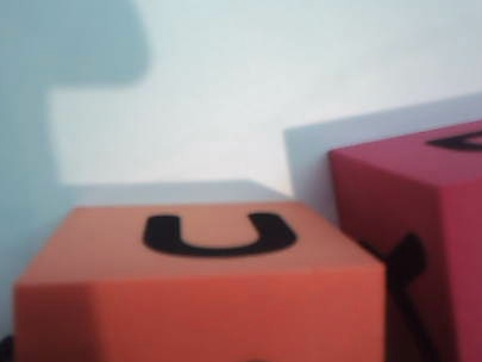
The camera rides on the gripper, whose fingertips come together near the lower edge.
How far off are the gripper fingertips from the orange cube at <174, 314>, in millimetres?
24 millimetres
